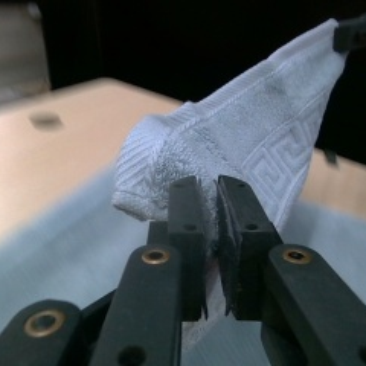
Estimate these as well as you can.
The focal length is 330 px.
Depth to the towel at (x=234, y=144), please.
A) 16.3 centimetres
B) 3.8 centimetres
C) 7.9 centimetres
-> A
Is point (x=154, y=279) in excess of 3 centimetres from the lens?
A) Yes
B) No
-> A
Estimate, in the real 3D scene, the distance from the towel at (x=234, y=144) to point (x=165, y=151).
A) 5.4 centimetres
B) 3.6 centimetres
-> A
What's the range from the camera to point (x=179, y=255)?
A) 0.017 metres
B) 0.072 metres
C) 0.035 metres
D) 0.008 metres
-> B
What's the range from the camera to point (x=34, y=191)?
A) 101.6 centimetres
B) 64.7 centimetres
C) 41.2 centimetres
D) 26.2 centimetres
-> C
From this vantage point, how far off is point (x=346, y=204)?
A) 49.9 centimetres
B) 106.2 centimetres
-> A
